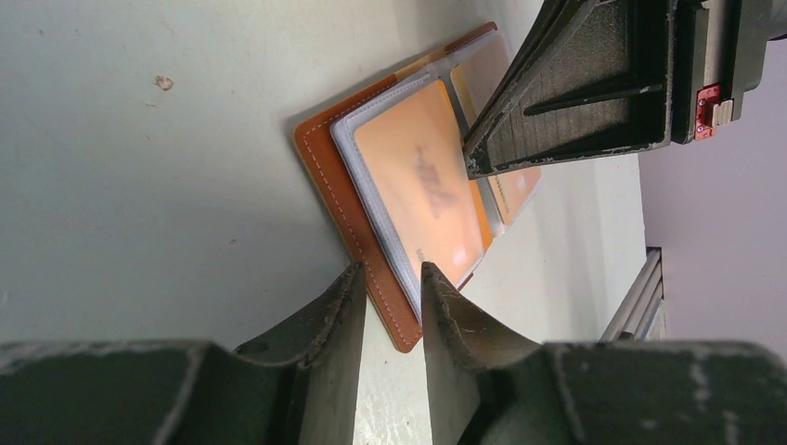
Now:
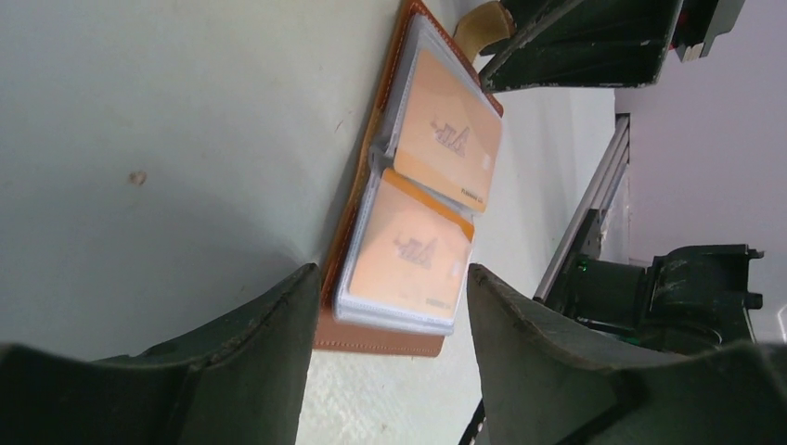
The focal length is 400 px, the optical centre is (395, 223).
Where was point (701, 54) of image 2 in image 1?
[732, 116]
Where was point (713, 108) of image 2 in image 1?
[749, 248]
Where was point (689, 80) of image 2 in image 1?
[719, 219]
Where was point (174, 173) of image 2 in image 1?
[199, 96]
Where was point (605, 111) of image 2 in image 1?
[635, 231]
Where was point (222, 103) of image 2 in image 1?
[262, 58]
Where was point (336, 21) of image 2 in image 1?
[379, 41]
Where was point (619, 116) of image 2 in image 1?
[650, 249]
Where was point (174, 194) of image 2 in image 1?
[193, 113]
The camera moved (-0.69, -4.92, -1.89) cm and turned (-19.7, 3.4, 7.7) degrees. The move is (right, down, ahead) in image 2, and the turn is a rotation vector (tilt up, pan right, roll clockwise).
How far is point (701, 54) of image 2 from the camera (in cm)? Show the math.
Same point in image 1: (732, 116)
Lens distortion: small
Corrected for the turn = (732, 116) rotated by (19.7, -3.4, -7.7) degrees = (723, -96)
Disparity in y = -96 - 54 = -150 px
Pixels from centre = -96 - 223 = -319 px
Depth = (focal length * move down - pixels from centre * move ahead) / disparity = (400 * (-4.92) - (-319) * (-1.89)) / (-150) = (-1968 - 602.91) / (-150) = -2570.91 / (-150) = 17.1 cm
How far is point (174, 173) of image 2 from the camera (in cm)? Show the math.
Same point in image 1: (199, 96)
Lens distortion: small
Corrected for the turn = (199, 96) rotated by (19.7, -3.4, -7.7) degrees = (98, -51)
Disparity in y = -51 - 173 = -224 px
Pixels from centre = -51 - 223 = -274 px
Depth = (focal length * move down - pixels from centre * move ahead) / disparity = (400 * (-4.92) - (-274) * (-1.89)) / (-224) = (-1968 - 517.86) / (-224) = -2485.86 / (-224) = 11.1 cm
